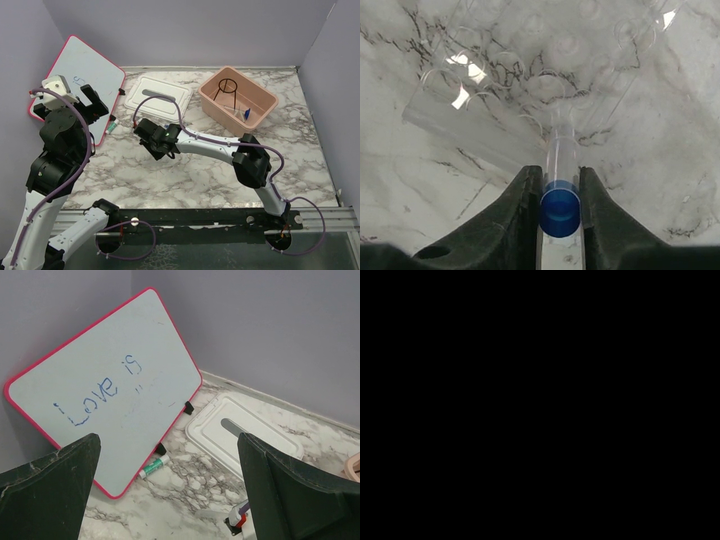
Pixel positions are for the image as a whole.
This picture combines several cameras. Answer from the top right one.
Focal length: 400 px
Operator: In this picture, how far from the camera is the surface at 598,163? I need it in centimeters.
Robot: 20.8 centimeters
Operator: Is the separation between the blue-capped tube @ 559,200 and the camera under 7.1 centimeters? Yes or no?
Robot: no
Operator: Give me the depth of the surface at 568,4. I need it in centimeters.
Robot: 18.0 centimeters
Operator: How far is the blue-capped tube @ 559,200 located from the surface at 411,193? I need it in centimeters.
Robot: 12.1 centimeters
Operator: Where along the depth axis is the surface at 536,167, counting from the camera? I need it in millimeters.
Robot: 143 millimeters
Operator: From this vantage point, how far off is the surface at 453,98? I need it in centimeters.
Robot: 19.9 centimeters
